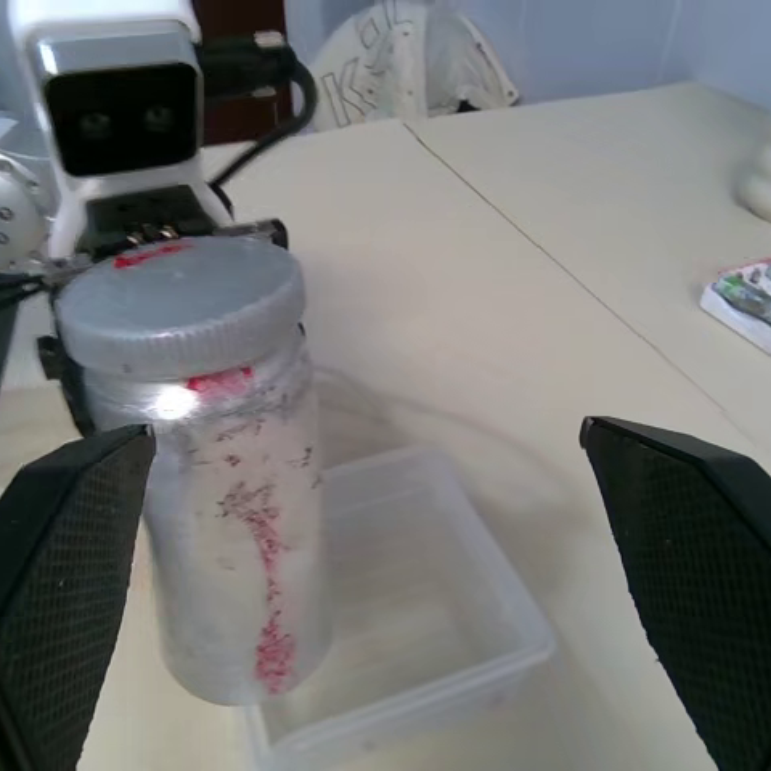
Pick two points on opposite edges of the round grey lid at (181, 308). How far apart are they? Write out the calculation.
Physical size ≈ 4.9 cm
Endpoints: (60, 329), (303, 288)
Size in the image = sqrt((303 - 60)^2 + (329 - 288)^2) = 246 px
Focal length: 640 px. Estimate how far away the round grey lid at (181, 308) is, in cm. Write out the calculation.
Depth = focal length * physical size / size in the image = 640 * 4.9 / 246 = 12.7 cm
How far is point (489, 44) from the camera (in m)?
1.210
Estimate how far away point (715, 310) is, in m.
0.436
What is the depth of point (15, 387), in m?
0.410
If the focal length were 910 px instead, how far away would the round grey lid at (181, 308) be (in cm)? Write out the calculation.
Depth = focal length * physical size / size in the image = 910 * 4.9 / 246 = 18.1 cm
